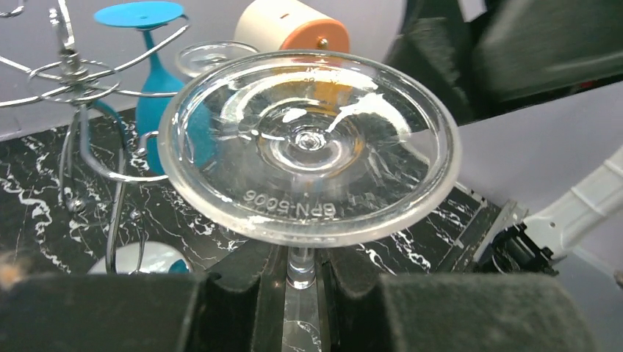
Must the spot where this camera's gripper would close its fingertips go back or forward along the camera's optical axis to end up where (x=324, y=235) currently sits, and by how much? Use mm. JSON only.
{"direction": "back", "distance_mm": 91}

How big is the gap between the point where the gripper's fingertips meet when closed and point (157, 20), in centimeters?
23.1

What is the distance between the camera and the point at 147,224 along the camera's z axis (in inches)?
20.16

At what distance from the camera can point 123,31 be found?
2.081ft

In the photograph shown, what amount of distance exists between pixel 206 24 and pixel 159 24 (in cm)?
56.5

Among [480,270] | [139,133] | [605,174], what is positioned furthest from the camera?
[480,270]

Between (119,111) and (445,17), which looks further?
(119,111)

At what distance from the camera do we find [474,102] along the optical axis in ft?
0.492

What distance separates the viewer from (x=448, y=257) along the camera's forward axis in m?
0.605

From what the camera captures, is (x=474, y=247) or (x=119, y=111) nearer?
(x=474, y=247)

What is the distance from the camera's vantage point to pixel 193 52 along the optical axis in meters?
0.250

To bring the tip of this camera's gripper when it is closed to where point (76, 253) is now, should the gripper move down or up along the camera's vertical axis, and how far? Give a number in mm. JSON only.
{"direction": "down", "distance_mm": 90}

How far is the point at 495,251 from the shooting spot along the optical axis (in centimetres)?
52.1

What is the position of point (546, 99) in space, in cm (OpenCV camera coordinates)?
(10.5, -3.5, 13.7)

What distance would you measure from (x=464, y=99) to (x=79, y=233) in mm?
544

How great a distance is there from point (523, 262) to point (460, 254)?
5.70 inches

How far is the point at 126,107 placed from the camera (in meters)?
0.714

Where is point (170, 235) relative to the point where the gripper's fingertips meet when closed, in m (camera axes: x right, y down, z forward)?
(-0.216, 0.074, 0.359)

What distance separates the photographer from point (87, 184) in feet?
1.781

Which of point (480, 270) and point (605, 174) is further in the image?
point (480, 270)

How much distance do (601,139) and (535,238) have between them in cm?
30.8

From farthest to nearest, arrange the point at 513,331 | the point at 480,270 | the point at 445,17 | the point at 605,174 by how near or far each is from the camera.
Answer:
the point at 480,270 → the point at 605,174 → the point at 445,17 → the point at 513,331

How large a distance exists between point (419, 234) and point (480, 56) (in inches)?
20.94

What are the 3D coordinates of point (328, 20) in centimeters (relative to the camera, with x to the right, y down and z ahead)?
(4.9, -33.7, 67.3)

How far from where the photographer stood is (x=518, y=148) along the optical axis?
2.308 ft

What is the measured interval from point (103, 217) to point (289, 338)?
13.66 inches

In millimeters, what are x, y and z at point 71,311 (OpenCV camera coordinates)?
(-23, 13, 31)
